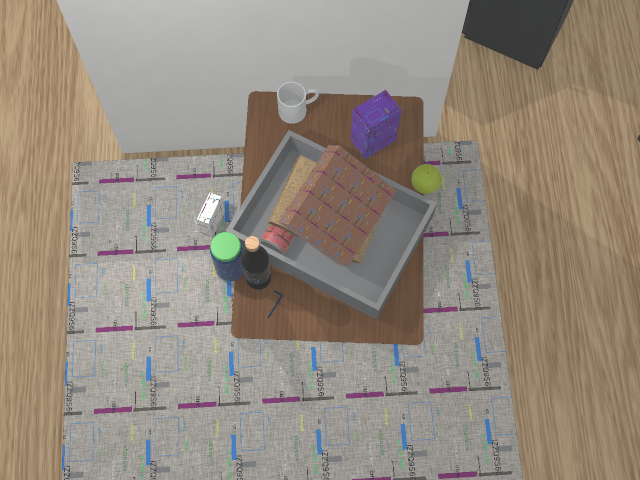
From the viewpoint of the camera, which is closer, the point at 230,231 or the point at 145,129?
the point at 230,231

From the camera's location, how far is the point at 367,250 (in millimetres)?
2284

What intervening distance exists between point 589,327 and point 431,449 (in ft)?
3.299

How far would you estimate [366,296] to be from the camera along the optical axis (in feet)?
7.358

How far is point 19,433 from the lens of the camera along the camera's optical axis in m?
2.804

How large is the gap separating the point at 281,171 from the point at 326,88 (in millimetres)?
551

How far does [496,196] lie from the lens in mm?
3077

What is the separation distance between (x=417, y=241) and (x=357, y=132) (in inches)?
11.93

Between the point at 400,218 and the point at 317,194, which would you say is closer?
the point at 317,194

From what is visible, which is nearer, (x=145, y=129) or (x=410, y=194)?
(x=410, y=194)

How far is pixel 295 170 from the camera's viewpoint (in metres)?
2.173

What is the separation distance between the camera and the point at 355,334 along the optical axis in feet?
7.260

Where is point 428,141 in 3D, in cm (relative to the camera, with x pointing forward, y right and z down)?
(314.8, 35.6, -32.3)

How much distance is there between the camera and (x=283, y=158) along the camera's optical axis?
2.350 metres

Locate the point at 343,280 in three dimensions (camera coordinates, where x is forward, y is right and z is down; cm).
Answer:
(225.7, 5.5, 9.5)

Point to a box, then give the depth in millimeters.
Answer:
(338, 205), 2144 millimeters

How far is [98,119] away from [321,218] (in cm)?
132.5

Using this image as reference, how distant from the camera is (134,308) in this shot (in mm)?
2236
